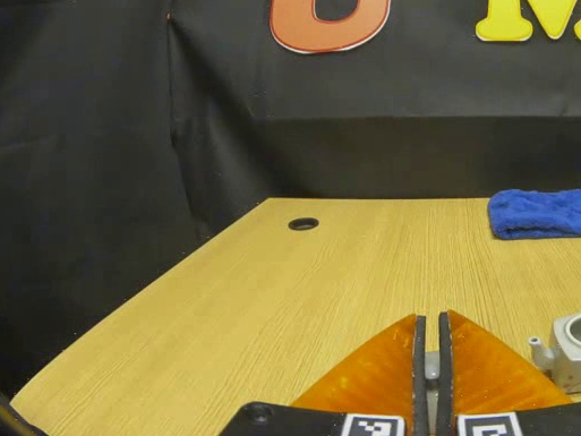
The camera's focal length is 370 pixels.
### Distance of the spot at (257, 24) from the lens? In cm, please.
68.9 cm.

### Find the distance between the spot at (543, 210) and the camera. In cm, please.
44.3 cm.

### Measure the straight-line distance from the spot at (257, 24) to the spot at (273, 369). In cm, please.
72.8 cm.

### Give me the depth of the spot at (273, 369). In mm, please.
306 mm.

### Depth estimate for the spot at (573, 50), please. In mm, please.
437 mm.

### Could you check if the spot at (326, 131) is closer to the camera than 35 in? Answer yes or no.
Yes.

